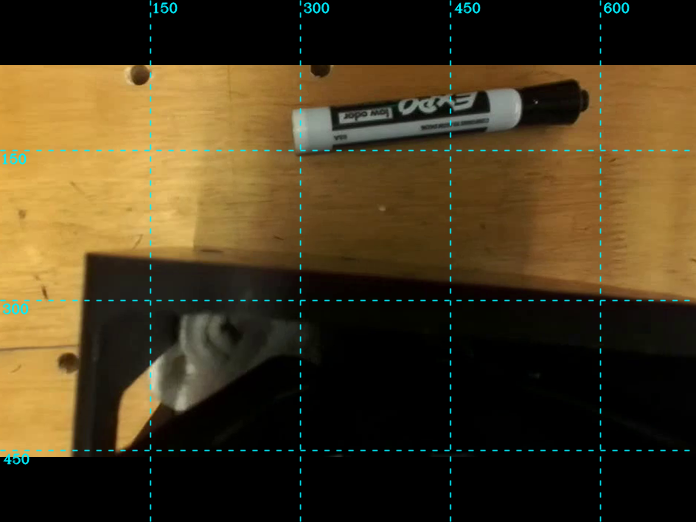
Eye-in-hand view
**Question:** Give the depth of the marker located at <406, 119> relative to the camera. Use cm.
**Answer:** 21 centimeters

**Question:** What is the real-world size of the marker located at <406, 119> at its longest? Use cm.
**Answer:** 12 centimeters

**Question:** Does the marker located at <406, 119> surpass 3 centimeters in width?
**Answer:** No

